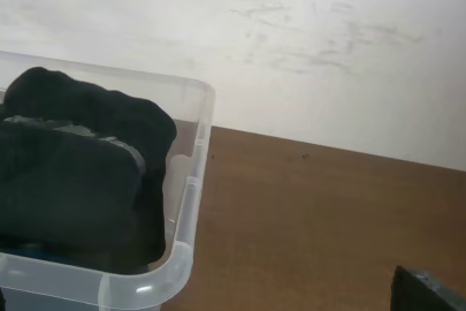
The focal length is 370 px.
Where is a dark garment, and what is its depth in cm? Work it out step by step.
Location: (47, 96)
Edges: (6, 92), (171, 141)
Apparent size = sqrt((171 - 6)^2 + (141 - 92)^2) = 172 px
Real size ≈ 12.6 cm
Depth = focal length * real size / apparent size = 370 * 12.6 / 172 = 27.1 cm
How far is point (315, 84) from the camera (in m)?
0.583
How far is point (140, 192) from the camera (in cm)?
22.0
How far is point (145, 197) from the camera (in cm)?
22.4
